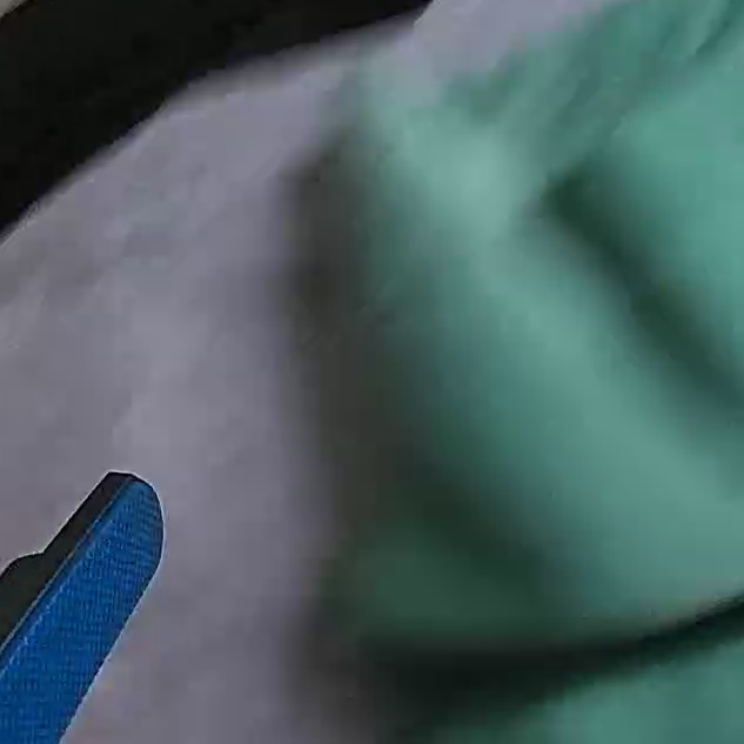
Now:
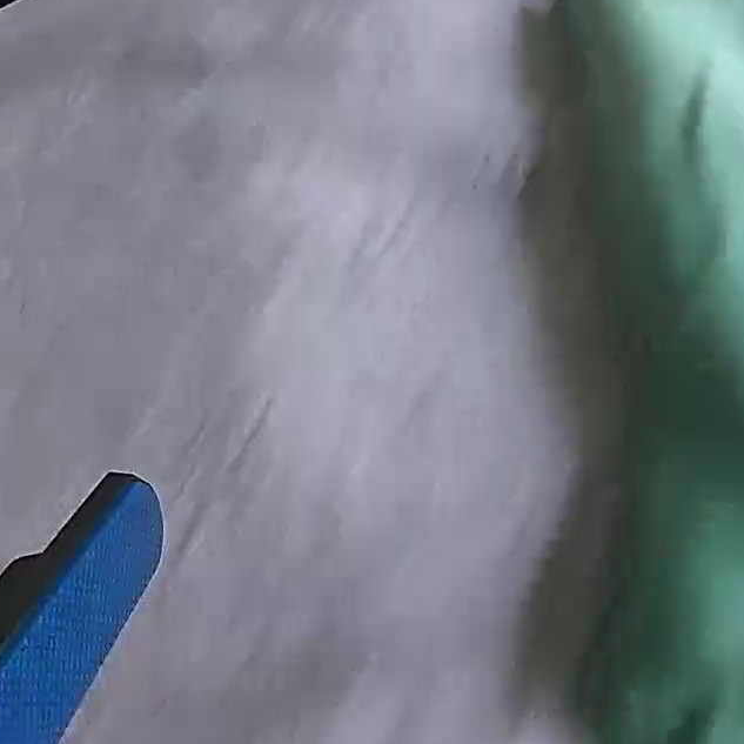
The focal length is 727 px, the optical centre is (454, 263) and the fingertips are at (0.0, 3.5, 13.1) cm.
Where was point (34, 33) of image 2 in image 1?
[8, 257]
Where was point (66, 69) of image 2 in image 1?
[26, 283]
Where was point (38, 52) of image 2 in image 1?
[10, 272]
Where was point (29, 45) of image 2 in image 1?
[6, 267]
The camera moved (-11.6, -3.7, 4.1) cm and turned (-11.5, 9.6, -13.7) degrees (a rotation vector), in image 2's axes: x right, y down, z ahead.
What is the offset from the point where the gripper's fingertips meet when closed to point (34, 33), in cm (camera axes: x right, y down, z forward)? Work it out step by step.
In image 1: (8, 257)
Lens distortion: too large to triangulate
Estimated depth ≈ 24.1 cm
Right of the camera ≈ -16.5 cm
Down from the camera ≈ -9.1 cm
Offset = (right, down, depth) − fingertips = (-16.5, -9.1, 24.1) − (0.0, 3.5, 13.1) = (-16.5, -12.6, 11.0) cm
Would closing now pinch that exact spot? no
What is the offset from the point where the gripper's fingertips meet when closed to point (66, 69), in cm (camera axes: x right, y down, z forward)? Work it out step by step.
In image 1: (26, 283)
Lens distortion: too large to triangulate
Estimated depth ≈ 23.3 cm
Right of the camera ≈ -14.3 cm
Down from the camera ≈ -7.1 cm
Offset = (right, down, depth) − fingertips = (-14.3, -7.1, 23.3) − (0.0, 3.5, 13.1) = (-14.3, -10.6, 10.2) cm
Would closing now pinch that exact spot? no
